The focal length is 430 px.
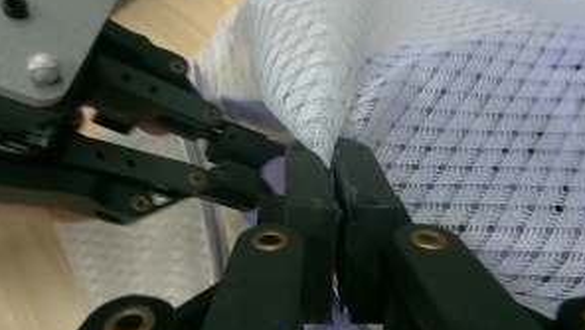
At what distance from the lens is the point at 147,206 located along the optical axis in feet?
0.48

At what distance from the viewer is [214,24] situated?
0.28 metres

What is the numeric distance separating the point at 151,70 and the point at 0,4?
0.280 ft

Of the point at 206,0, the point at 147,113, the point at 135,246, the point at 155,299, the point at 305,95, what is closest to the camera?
the point at 155,299

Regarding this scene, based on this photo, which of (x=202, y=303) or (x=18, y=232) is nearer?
(x=202, y=303)

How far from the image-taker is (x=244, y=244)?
7.0 cm

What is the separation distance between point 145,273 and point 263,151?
97 mm

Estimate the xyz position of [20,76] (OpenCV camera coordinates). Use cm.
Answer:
(-5.2, -1.7, 8.0)

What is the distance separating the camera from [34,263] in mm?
235

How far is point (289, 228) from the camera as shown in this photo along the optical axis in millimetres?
75

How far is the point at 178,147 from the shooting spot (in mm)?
236

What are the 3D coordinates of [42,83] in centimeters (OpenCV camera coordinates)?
(-4.9, -1.6, 8.2)

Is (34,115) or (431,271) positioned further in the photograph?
(34,115)

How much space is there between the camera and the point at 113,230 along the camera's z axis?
23.0 centimetres

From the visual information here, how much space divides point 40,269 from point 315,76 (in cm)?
20.1

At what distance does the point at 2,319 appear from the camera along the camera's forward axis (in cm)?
22.5

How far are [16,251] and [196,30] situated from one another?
172 mm
